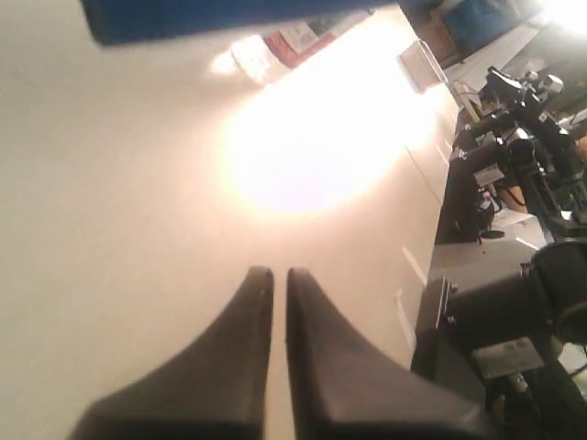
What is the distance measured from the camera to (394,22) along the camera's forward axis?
145.1 centimetres

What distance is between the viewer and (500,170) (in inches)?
43.05

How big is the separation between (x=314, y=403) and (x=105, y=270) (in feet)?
0.58

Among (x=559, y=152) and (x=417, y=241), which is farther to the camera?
(x=559, y=152)

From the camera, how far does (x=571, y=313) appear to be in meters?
0.44

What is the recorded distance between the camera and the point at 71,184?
22.5 centimetres

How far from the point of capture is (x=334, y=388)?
2.46 inches

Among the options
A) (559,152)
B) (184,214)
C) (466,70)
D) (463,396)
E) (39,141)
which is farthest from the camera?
(466,70)

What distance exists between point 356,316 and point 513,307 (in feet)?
0.61

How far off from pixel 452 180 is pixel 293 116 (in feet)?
2.61

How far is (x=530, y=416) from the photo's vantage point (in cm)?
50.4

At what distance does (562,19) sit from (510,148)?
2577mm

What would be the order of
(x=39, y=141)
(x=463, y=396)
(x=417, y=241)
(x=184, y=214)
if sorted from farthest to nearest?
(x=417, y=241) > (x=463, y=396) > (x=184, y=214) > (x=39, y=141)

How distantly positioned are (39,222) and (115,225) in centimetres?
3.7

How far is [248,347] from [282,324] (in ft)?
0.77

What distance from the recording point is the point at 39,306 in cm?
18.6

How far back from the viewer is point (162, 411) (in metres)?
0.05

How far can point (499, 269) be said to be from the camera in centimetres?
124.3

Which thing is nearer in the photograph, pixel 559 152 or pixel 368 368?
pixel 368 368

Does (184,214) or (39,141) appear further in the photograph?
(184,214)

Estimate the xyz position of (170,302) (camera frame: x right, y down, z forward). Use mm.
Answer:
(-64, 54, 238)

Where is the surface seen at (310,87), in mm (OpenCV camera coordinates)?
(23, -139, 559)

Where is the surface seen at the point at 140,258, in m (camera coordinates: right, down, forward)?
(-0.079, 0.030, 0.236)
